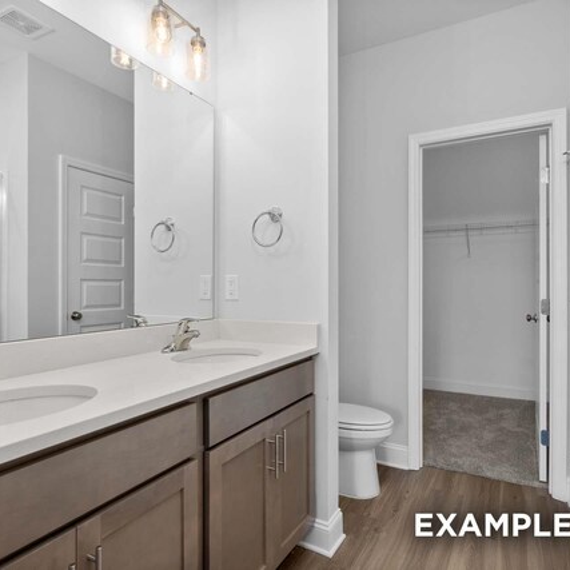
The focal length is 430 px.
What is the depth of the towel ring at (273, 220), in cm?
191.8
